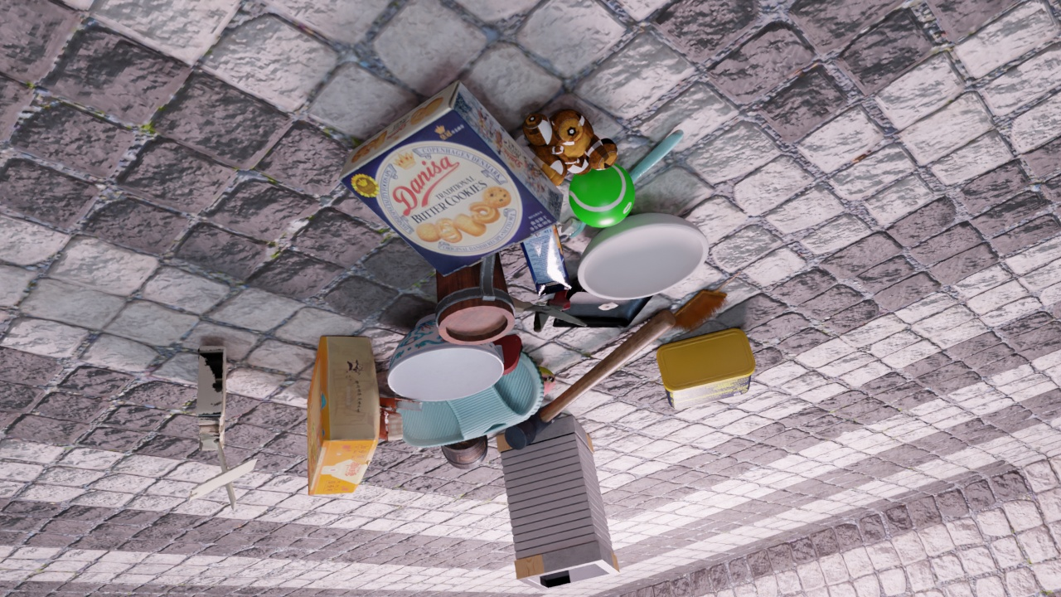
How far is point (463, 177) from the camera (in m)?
0.653
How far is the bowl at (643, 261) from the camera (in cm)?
86.5
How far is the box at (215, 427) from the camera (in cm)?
93.7
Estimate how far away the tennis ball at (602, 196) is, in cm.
74.8
